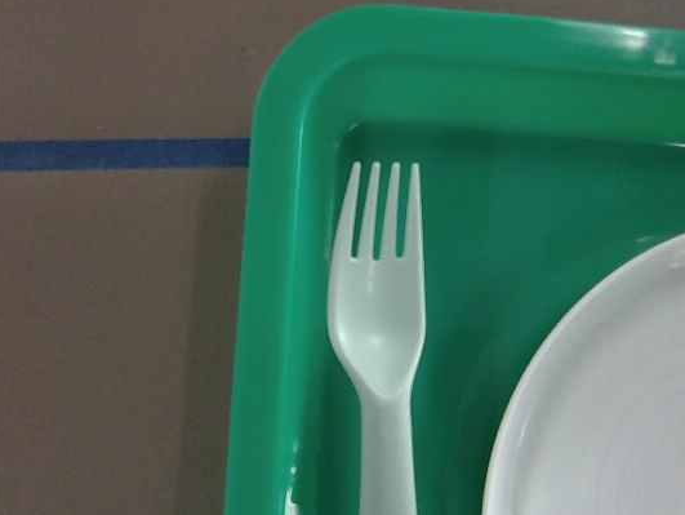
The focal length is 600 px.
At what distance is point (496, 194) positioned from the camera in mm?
195

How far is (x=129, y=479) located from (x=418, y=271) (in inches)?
4.32

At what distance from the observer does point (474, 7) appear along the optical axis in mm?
201

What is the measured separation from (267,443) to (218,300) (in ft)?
0.174

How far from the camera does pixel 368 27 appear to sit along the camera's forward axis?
164 mm

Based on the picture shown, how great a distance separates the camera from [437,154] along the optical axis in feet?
0.638

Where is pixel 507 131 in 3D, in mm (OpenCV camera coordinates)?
(53, -41, 195)

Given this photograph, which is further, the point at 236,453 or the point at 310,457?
the point at 310,457

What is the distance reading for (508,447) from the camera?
0.575ft

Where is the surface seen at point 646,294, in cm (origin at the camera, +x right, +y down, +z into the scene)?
(9.4, 1.2, 18.4)

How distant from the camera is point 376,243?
0.581ft

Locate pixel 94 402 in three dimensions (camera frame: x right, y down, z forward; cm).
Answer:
(-7.7, 4.5, 18.6)

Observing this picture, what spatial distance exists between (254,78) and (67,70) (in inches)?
2.35

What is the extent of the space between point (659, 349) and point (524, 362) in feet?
0.136

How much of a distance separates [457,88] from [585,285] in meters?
0.076

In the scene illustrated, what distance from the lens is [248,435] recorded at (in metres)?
0.155

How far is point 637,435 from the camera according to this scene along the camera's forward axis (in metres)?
0.185

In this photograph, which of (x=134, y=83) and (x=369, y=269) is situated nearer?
(x=369, y=269)

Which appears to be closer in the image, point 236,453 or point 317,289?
point 236,453

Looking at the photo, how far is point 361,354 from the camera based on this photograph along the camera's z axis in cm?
15.5

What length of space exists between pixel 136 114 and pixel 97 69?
0.019m
